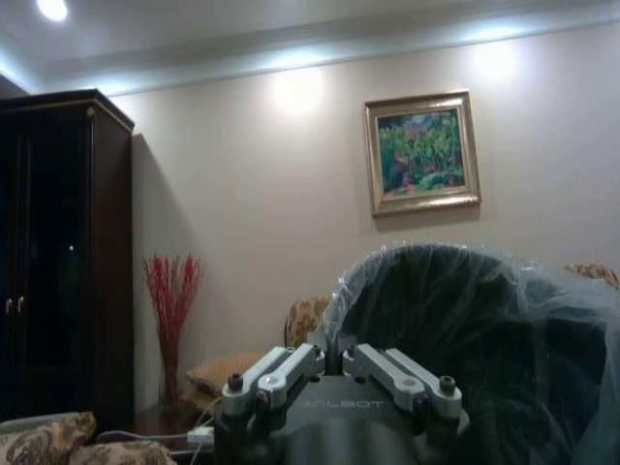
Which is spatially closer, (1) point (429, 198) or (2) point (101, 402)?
(2) point (101, 402)

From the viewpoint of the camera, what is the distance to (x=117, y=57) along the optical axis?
2520mm

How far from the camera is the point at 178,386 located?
6.855 ft

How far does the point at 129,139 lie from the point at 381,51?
2.04m

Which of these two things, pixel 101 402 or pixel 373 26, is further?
pixel 373 26

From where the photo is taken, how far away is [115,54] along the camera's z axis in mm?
2516

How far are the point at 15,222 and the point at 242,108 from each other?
62.40 inches

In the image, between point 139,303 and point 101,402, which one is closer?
point 101,402

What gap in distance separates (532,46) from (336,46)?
1.53 meters

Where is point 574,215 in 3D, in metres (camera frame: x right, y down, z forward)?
(1.927, -0.106, 2.297)

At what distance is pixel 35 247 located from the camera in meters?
1.98

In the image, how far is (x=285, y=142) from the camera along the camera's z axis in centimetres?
244.8

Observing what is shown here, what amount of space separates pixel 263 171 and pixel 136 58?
1.26 m

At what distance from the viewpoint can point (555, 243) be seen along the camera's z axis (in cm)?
228.3

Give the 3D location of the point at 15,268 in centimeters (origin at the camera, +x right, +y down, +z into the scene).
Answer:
(-186.1, 16.0, 195.6)

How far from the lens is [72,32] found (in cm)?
229.9

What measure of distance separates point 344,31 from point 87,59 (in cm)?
207.0

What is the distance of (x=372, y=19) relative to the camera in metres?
2.46

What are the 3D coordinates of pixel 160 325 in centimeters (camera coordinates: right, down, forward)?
(-102.6, 45.7, 209.6)

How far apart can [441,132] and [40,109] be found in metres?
2.77

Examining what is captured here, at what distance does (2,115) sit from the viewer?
6.671 ft
